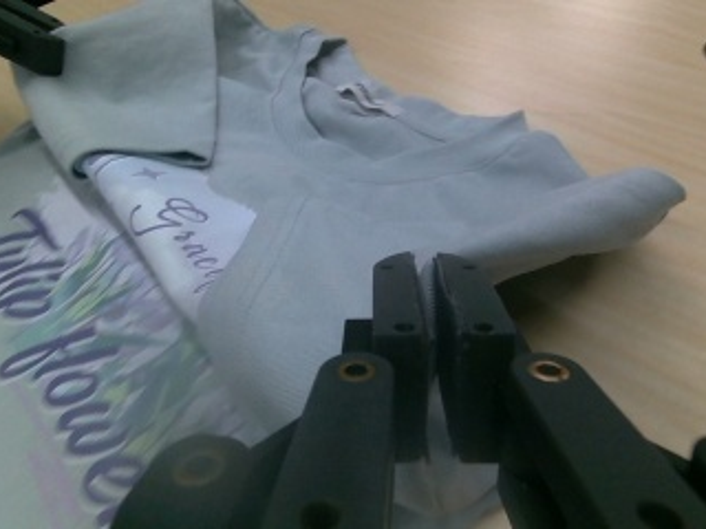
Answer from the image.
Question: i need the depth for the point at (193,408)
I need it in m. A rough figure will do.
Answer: 0.18m

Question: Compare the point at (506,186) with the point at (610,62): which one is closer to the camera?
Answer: the point at (506,186)

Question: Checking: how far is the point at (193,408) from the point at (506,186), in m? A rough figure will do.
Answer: 0.15m

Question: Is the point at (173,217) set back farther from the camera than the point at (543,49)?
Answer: no

